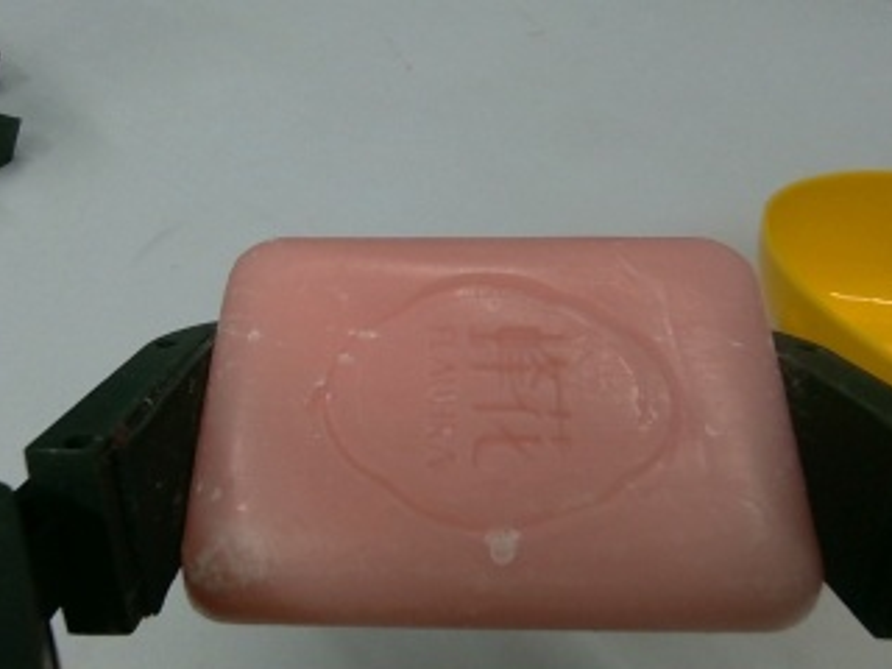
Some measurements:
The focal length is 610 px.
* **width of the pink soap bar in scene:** 2 inches
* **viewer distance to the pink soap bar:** 3 inches
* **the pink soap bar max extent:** 3 inches
